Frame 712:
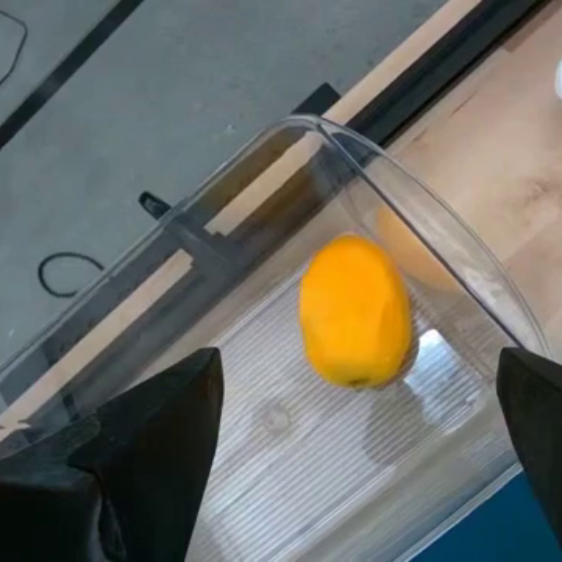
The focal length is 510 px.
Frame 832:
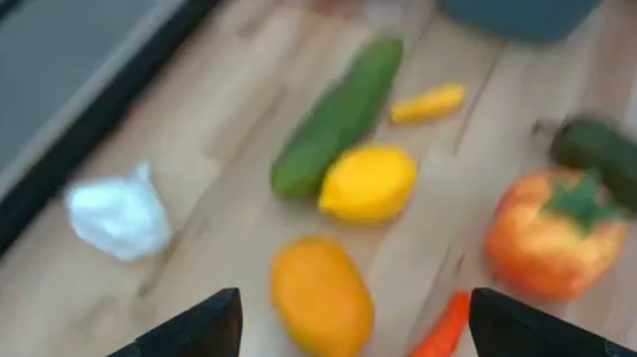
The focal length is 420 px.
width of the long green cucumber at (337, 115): 4cm
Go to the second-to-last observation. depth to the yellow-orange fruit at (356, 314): 23cm
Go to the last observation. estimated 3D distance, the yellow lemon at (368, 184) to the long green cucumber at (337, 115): 6cm
